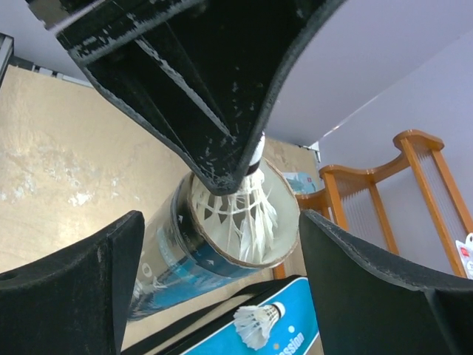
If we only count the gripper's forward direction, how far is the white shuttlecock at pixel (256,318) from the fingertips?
approximately 0.061 m
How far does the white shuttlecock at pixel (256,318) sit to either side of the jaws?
0.050 m right
